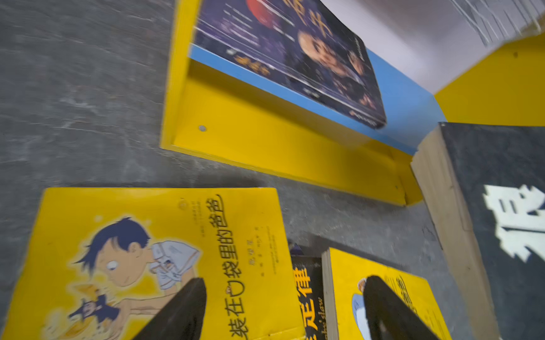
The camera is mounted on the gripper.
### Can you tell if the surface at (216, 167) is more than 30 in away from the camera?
no

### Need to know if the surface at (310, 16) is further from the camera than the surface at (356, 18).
no

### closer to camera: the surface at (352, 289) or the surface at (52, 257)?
the surface at (52, 257)

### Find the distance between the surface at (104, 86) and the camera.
10.6 in

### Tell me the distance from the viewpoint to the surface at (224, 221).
8.9 in

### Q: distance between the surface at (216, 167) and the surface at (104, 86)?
6.3 in

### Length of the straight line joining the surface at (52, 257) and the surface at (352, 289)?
11.4 in

